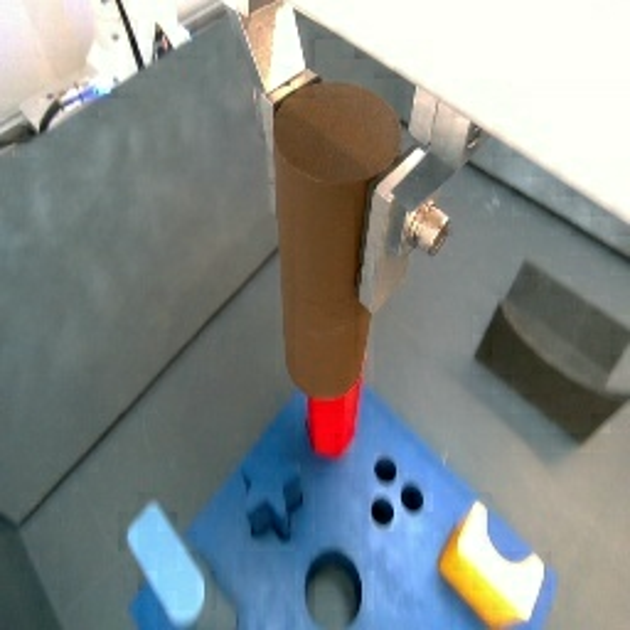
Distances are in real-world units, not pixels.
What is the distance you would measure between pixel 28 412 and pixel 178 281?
0.553 feet

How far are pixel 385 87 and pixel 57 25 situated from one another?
592mm

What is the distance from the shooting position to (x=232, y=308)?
0.467m

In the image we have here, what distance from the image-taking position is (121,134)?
39.4 centimetres

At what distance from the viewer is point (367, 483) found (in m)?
0.320

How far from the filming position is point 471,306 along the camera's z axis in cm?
46.3

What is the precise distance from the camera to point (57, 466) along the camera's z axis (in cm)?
36.9

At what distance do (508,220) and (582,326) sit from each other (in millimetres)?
154

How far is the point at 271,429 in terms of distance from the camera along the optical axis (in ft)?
1.126

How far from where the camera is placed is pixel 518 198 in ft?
1.795

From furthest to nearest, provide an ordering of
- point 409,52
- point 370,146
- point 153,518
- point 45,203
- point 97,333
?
point 97,333, point 45,203, point 153,518, point 370,146, point 409,52

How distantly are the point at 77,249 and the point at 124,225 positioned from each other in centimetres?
4.8

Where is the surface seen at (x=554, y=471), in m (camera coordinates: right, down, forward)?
(0.241, 0.112, 0.372)

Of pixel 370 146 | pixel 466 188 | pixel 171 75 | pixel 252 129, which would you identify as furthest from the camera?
pixel 466 188

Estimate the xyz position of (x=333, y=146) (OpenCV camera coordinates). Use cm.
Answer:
(0.8, -4.2, 12.5)

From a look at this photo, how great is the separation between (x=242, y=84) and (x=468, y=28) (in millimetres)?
448

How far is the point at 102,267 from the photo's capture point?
1.273 feet

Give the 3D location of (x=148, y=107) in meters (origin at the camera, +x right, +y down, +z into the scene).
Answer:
(-0.169, -0.169, 0.408)

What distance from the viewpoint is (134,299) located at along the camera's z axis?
406mm

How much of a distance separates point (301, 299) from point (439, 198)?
1.497ft

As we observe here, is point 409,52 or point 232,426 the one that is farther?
point 232,426

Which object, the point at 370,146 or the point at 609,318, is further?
the point at 609,318

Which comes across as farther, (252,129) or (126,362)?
(252,129)
